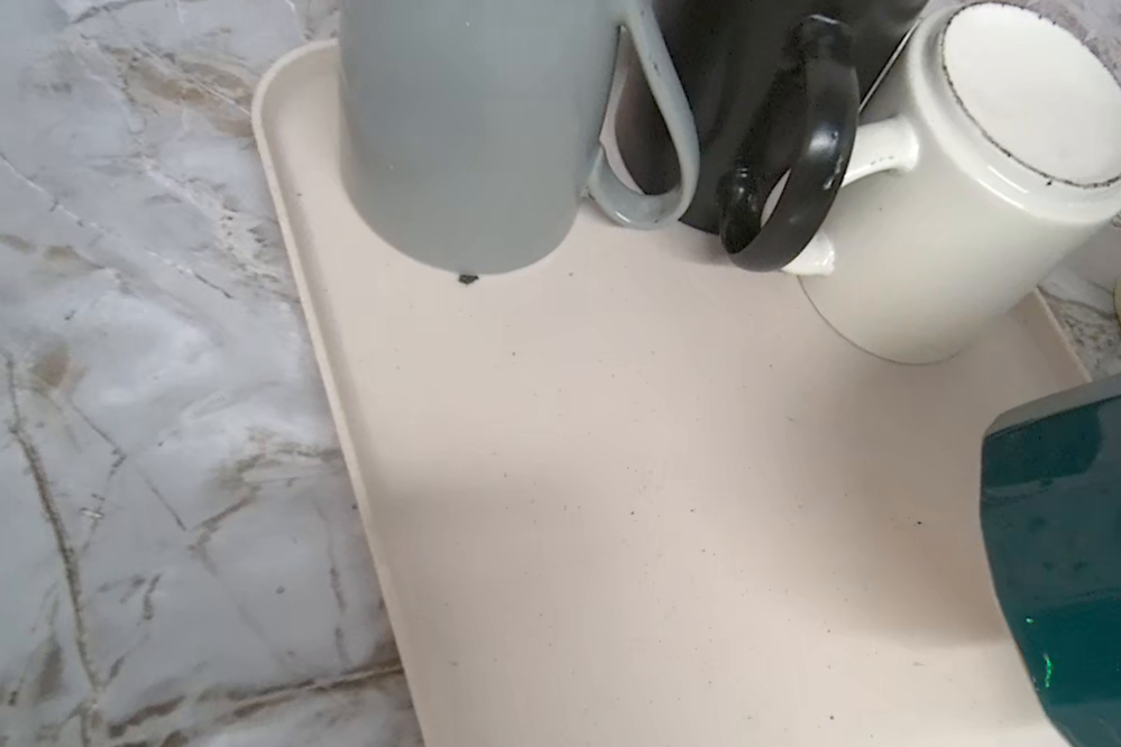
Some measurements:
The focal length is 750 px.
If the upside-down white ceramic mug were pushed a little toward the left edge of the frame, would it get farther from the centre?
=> no
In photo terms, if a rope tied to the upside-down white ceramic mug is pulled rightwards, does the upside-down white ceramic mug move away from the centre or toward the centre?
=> away from the centre
